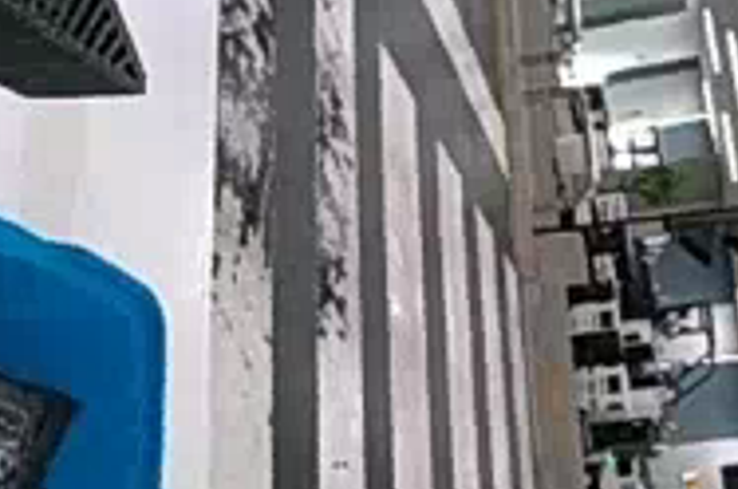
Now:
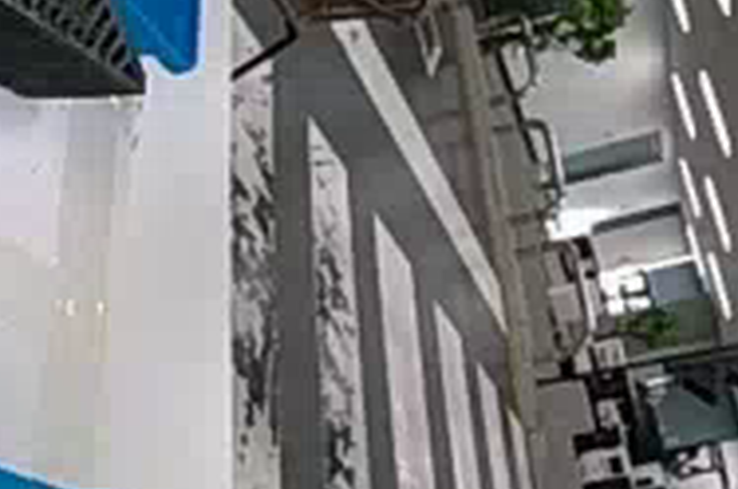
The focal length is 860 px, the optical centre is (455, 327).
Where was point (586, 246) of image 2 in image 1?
[598, 96]
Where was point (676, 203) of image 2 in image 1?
[696, 56]
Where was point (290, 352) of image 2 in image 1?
[287, 178]
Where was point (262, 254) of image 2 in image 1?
[261, 75]
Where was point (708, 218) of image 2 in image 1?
[726, 75]
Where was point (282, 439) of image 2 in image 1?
[274, 262]
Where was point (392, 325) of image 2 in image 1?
[392, 160]
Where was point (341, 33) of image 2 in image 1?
out of view
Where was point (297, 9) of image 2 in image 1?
out of view
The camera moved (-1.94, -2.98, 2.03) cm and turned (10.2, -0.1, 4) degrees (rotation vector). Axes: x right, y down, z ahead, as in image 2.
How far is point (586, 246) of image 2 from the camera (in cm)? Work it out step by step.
Match in image 1: (598, 96)
Lens distortion: small
Without the rotation = (598, 96) rotated by (-10.2, 0.1, -4) degrees = (584, 245)
Shift in x = 584 - 586 = -2 px, too small to triangulate
Estimated depth: about 879.1 cm
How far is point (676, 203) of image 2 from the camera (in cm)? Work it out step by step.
Match in image 1: (696, 56)
Lens distortion: small
Without the rotation = (696, 56) rotated by (-10.2, 0.1, -4) degrees = (674, 201)
Shift in x = 674 - 676 = -2 px, too small to triangulate
Estimated depth: about 859.9 cm
